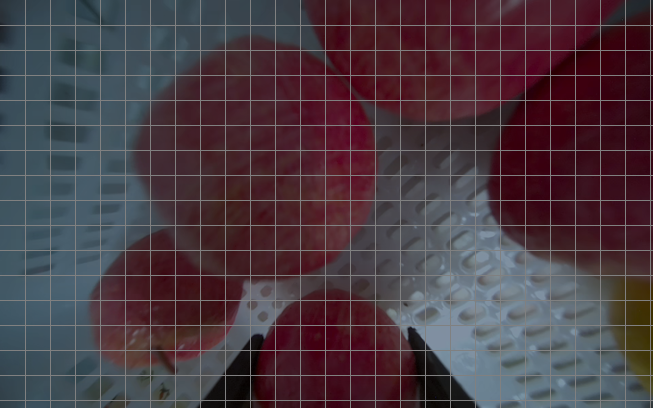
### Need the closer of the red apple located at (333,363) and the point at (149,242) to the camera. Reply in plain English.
The red apple located at (333,363), by the look of it.

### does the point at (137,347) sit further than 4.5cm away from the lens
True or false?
true

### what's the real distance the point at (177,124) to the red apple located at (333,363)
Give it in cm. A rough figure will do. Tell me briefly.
roughly 6cm

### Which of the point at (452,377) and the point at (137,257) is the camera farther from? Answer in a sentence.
The farther one is the point at (137,257).

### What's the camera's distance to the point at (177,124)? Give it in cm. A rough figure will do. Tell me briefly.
4cm from the camera.

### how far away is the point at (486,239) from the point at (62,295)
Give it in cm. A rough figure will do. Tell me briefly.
Straight line: 17cm.

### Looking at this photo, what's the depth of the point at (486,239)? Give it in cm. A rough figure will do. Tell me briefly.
9cm from the camera.

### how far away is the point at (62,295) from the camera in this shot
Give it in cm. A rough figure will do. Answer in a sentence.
It's 9cm away.

